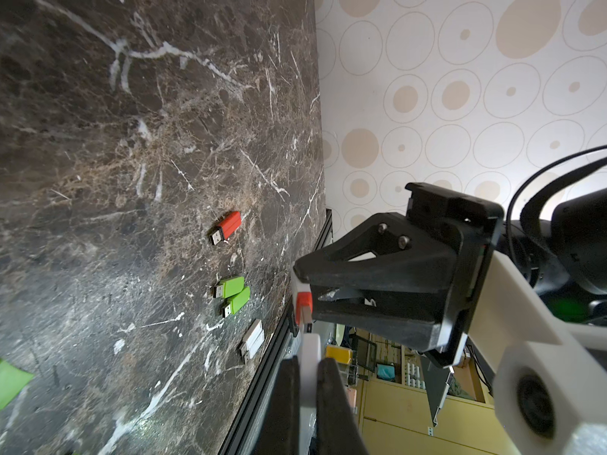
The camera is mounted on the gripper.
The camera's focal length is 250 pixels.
**Question:** How much extra distance from the camera does the spot at [481, 139] have compared with the spot at [583, 385]?
**Answer:** 54.7 cm

**Question:** Depth estimate for the spot at [543, 361], please.
**Answer:** 8.4 cm

**Question:** Checking: how far is the spot at [365, 280] from my camera right now?
**Answer:** 13.3 cm

**Question:** Camera distance of the spot at [212, 297]?
**Answer:** 28.1 cm

**Question:** The spot at [52, 39] is how far from the camera?
**Answer:** 13.9 cm

**Question:** What's the depth of the spot at [41, 165] in this frame?
**Answer:** 13.8 cm

**Question:** How much is the distance from the spot at [481, 139] to the spot at [212, 297]?
**Answer:** 69.5 cm

